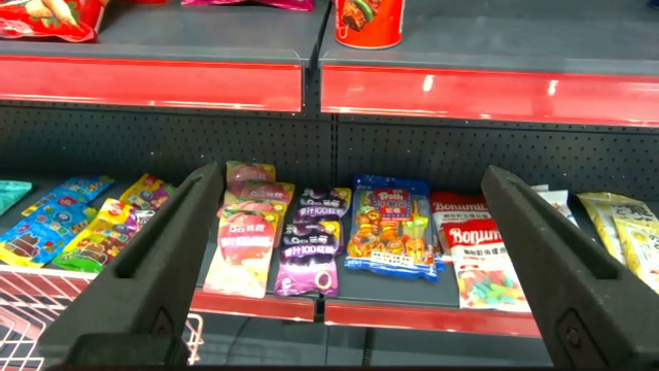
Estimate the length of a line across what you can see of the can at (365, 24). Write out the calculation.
Actual span ≈ 6.0 cm
Opposite edges: (337, 24), (402, 24)
Span in pixels = 402 − 337 = 65 px
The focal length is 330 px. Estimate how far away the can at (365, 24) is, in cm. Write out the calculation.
Depth = focal length × actual span / span in pixels = 330 × 6.0 / 65 = 30.5 cm
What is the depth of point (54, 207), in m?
0.708
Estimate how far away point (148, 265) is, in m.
0.080
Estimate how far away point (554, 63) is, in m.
0.269
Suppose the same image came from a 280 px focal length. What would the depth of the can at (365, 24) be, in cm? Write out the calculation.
Depth = focal length × actual span / span in pixels = 280 × 6.0 / 65 = 25.8 cm
